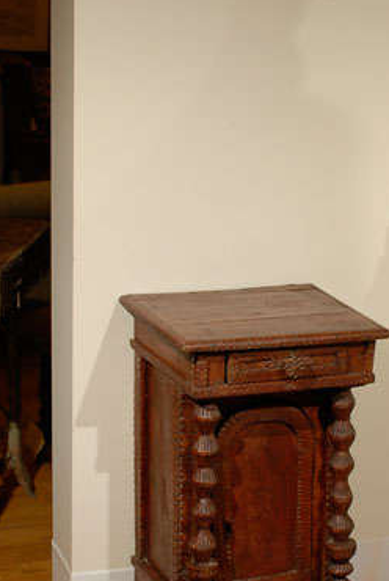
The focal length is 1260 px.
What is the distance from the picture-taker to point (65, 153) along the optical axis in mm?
2626

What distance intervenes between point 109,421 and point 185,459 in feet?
1.12

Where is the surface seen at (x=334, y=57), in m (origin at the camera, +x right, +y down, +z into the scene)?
(0.30, -0.50, 2.69)

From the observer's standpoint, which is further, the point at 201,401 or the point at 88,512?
the point at 88,512

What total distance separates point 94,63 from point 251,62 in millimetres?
335

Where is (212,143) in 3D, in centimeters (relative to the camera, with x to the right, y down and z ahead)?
(4, -31, 265)

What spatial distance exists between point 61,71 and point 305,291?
2.27ft

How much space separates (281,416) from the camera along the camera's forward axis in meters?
2.45

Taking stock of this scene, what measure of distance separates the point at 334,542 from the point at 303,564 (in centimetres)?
8

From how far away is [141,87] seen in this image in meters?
2.58

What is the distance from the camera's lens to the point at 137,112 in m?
2.59

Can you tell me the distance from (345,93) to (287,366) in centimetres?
69

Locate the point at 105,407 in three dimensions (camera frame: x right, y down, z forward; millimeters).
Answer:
(-190, 250, 2706)

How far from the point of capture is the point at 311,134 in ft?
8.89

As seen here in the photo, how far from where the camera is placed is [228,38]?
2.61 m

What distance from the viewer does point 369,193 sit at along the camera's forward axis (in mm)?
2780

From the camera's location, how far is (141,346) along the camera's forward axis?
258cm

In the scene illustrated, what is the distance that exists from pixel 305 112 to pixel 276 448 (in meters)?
0.73

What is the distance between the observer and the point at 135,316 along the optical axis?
2.56 m

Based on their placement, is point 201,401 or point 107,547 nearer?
point 201,401
